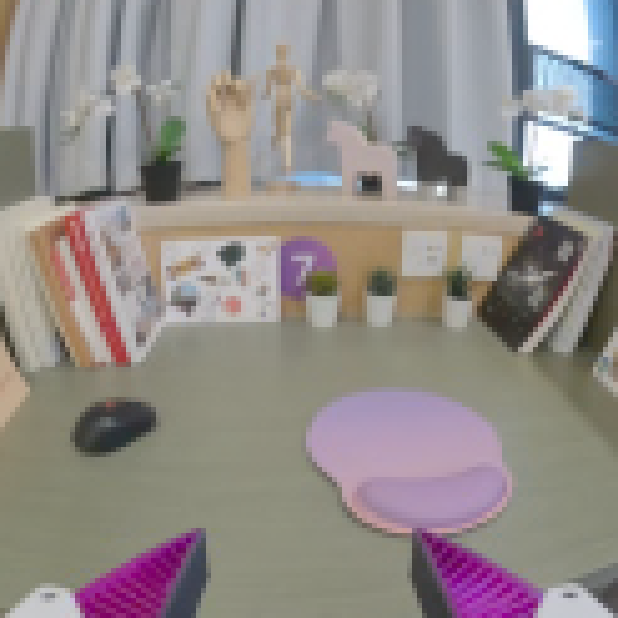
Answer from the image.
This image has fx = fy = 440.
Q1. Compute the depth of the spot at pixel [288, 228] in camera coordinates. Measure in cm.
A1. Depth: 77.2 cm.

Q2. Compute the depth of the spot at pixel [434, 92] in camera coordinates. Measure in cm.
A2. Depth: 104.0 cm.

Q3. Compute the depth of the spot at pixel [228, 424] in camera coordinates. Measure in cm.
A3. Depth: 51.0 cm.

